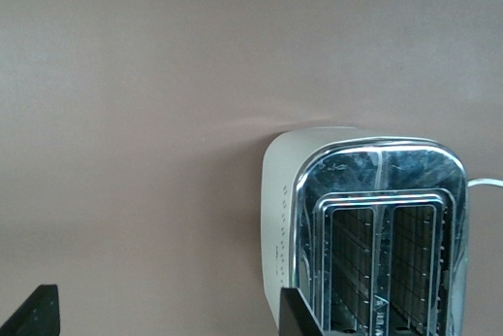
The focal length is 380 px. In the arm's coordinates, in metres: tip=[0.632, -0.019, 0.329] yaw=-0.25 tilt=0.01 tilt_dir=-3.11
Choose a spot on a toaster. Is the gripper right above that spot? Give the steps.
Toaster: pixel (365, 208)
Where the gripper would land: (188, 174)
Gap right in the picture: about 0.161 m
Gap up in the picture: about -0.006 m
Picture right, in the arm's axes = (cos(yaw), sin(yaw)) = (cos(-0.25), sin(-0.25)) = (0.969, -0.247)
Picture up, in the arm's axes = (-sin(yaw), cos(yaw)) = (0.247, 0.969)
Move = gap right * picture right + gap up * picture up = 0.161 * (0.969, -0.247) + (-0.006) * (0.247, 0.969) = (0.155, -0.046) m
Goal = tip + move = (0.632, -0.019) + (0.155, -0.046) = (0.787, -0.065) m
Distance to move = sqrt(0.155^2 + (-0.046)^2) = 0.162 m
Lined up (within 0.02 m)? 0.162 >= 0.02, so no
